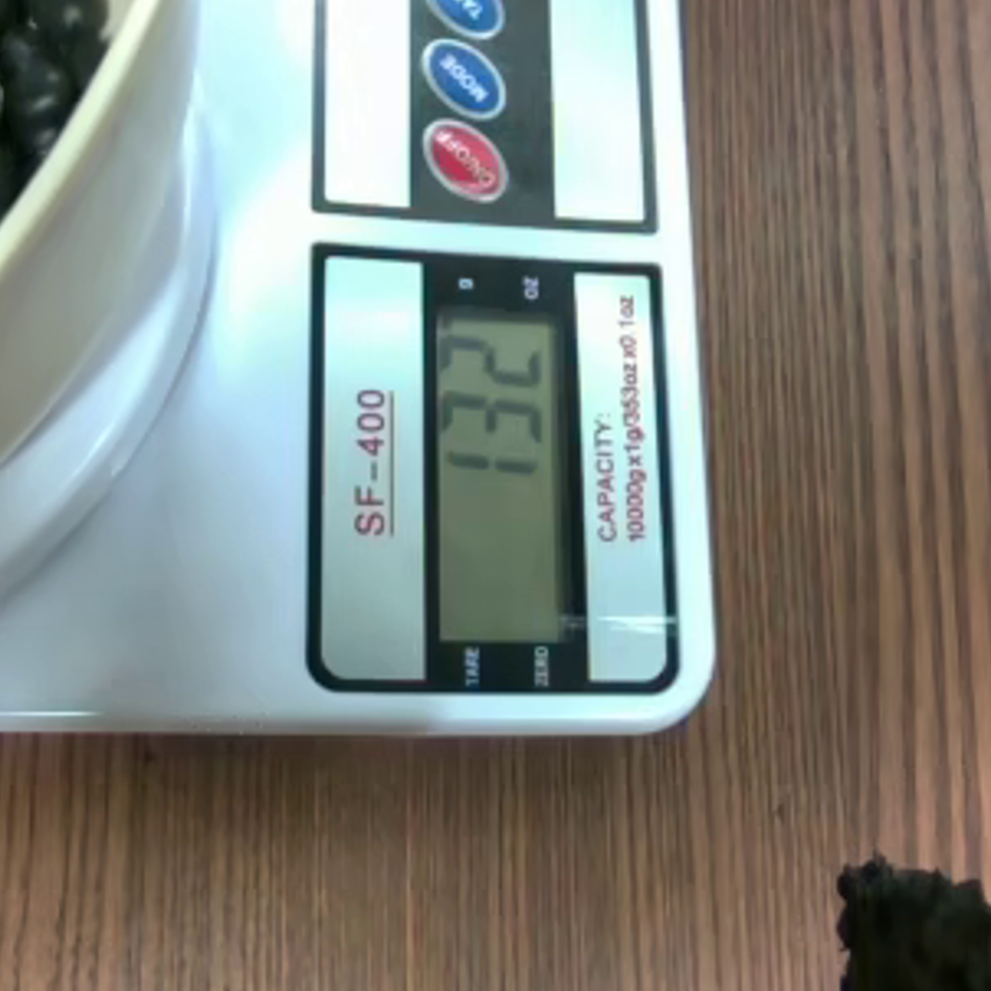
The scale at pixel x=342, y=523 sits 15.6 cm from the camera.
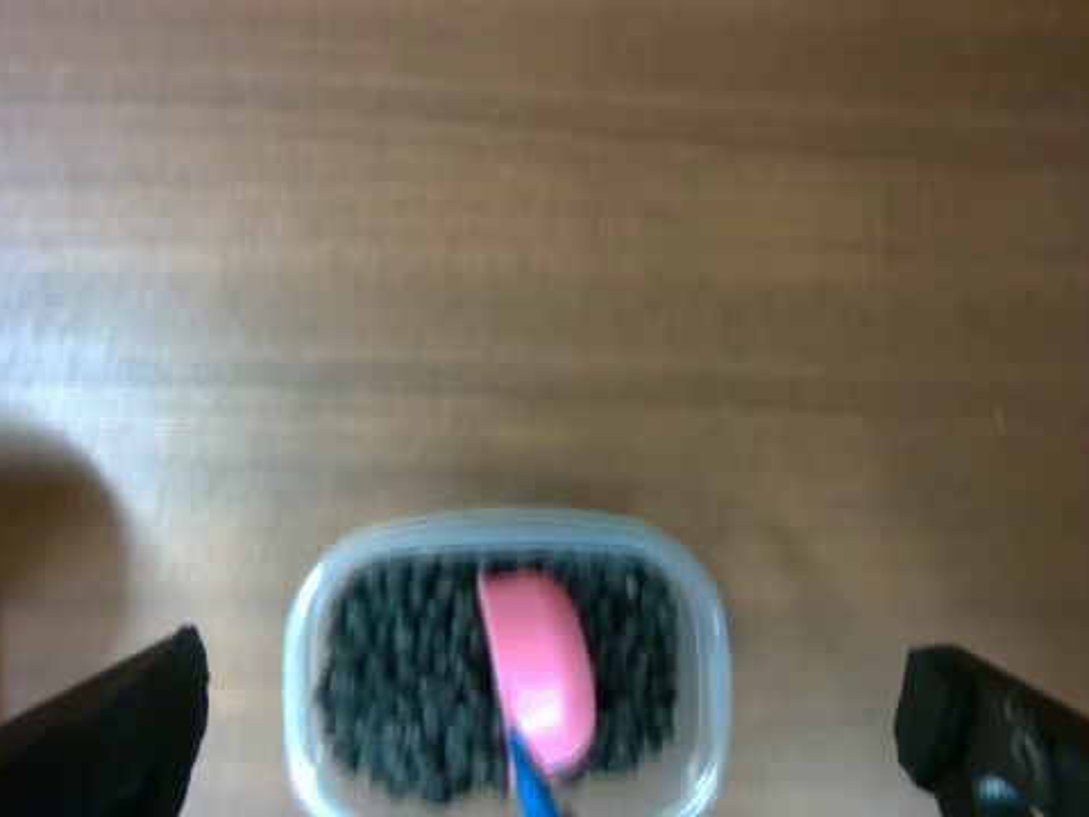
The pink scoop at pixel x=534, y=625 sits 26.5 cm from the camera.
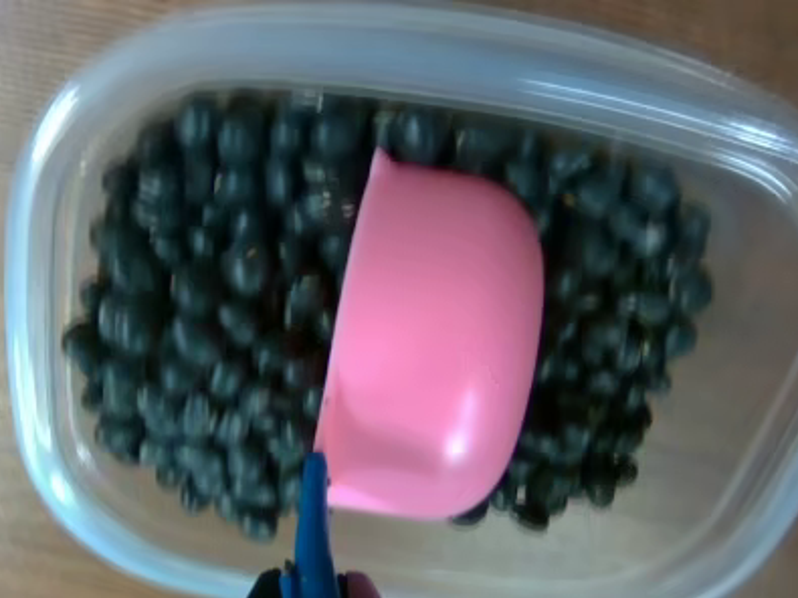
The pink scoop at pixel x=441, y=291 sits 12.2 cm from the camera.
